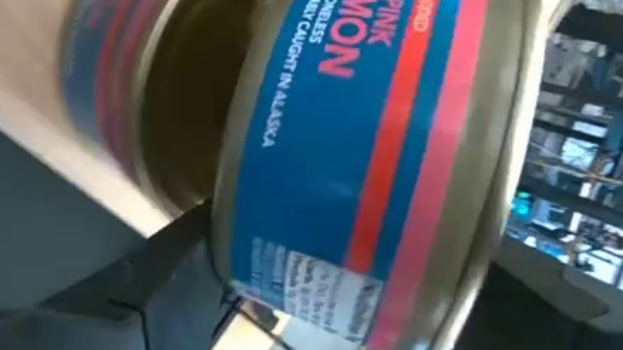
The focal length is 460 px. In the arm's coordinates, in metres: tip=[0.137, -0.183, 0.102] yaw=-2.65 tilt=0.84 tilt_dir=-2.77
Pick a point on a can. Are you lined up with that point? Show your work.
Can: pixel (383, 113)
Spot straight below the gripper: (153, 126)
Offset right in the picture ≈ -0.015 m (measured parallel to the ground, though from here the point appears right of the landing spot)
Offset up in the picture ≈ 0.036 m
Picture right, in the arm's axes = (cos(yaw), sin(yaw)) = (cos(-2.65), sin(-2.65)) = (-0.882, -0.472)
Picture up, in the arm's axes = (-sin(yaw), cos(yaw)) = (0.472, -0.882)
Move = offset right × picture right + offset up × picture up = -0.015 × (-0.882, -0.472) + 0.036 × (0.472, -0.882) = (0.030, -0.025) m
Goal = tip + move = (0.137, -0.183) + (0.030, -0.025) = (0.167, -0.208) m
Distance to move = √(0.030² + (-0.025)²) = 0.039 m
Lined up (within 0.02 m)? 0.039 ≥ 0.02, so no
